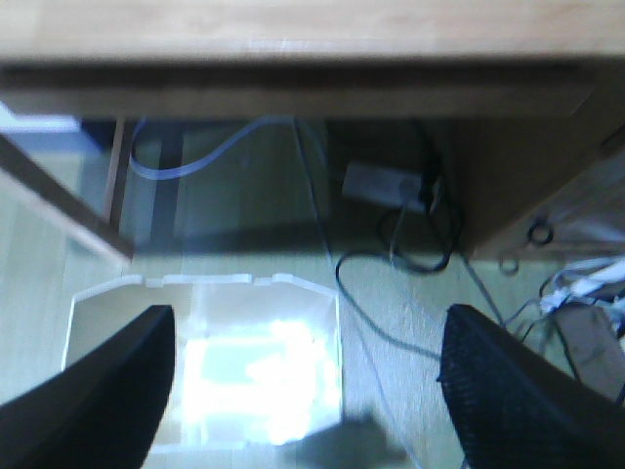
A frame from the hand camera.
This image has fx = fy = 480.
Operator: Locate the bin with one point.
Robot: <210, 361>
